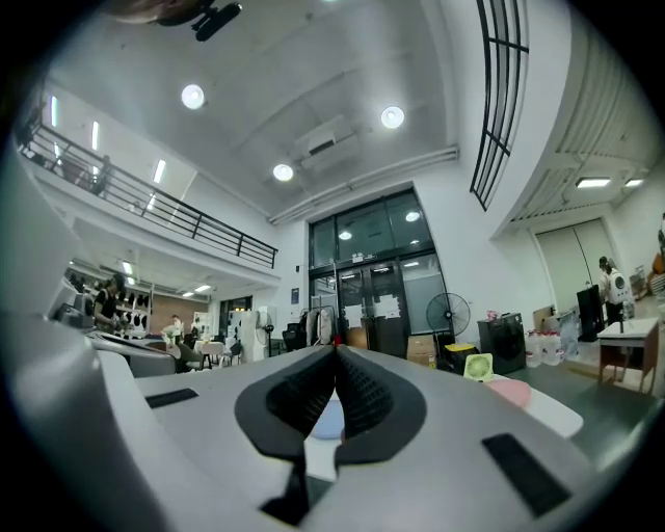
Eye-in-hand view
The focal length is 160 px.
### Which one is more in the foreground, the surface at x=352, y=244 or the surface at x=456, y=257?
the surface at x=456, y=257

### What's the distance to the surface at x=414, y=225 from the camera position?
13.5 ft

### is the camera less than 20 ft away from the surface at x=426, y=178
yes

